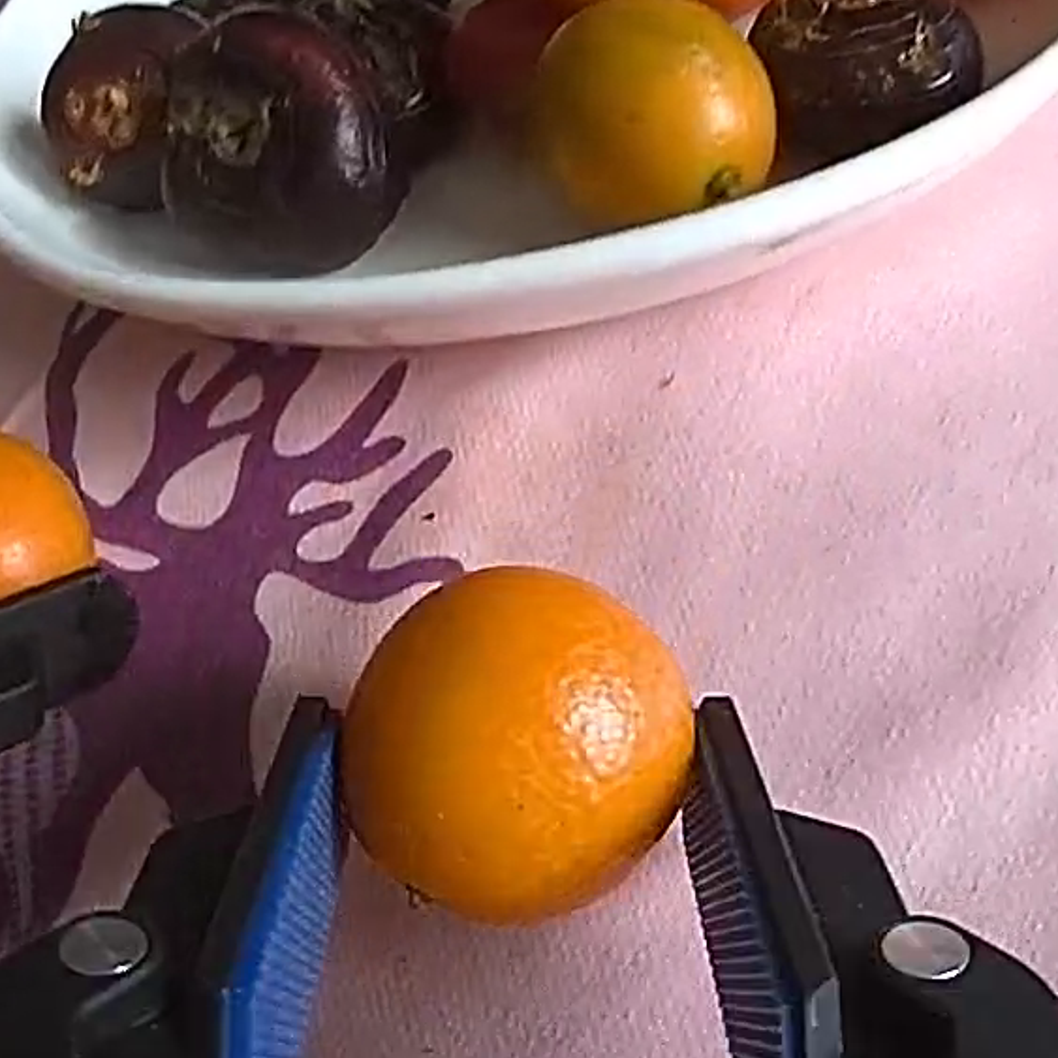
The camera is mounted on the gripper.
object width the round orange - 0.033 metres
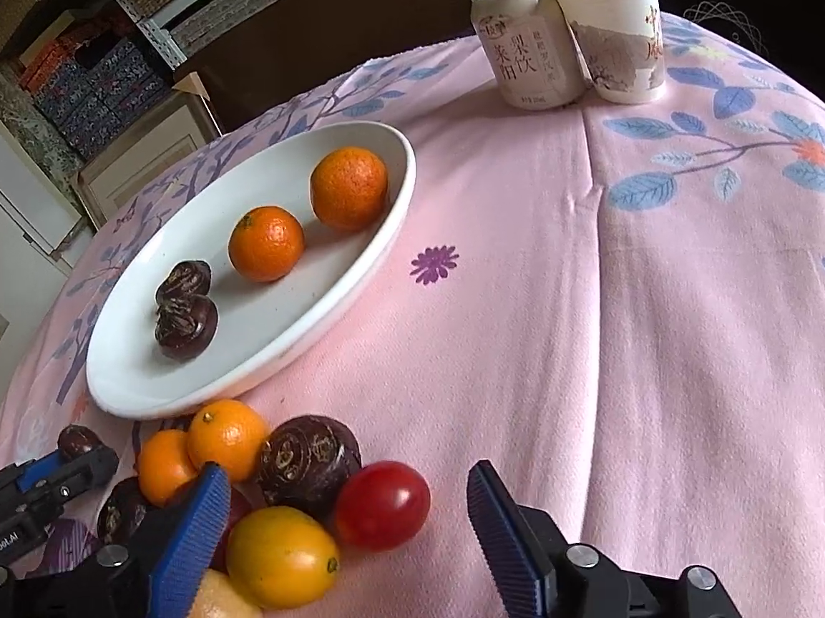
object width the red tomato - 0.029 metres
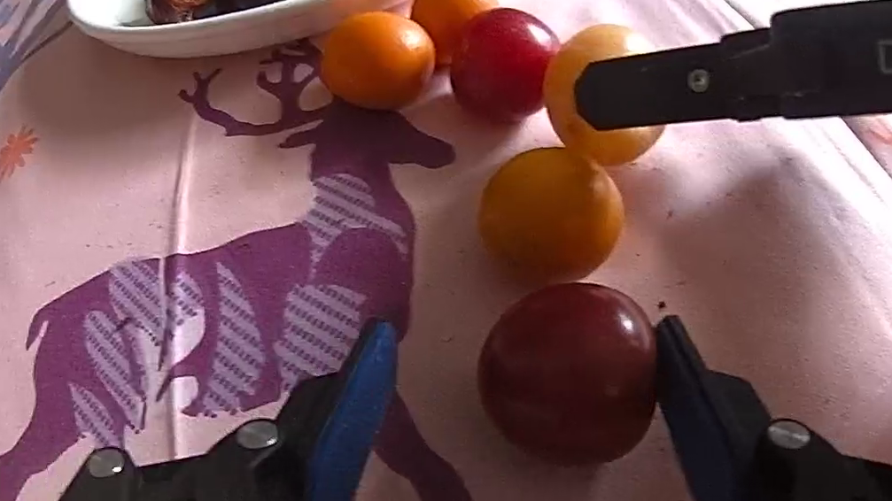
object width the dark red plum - 0.038 metres
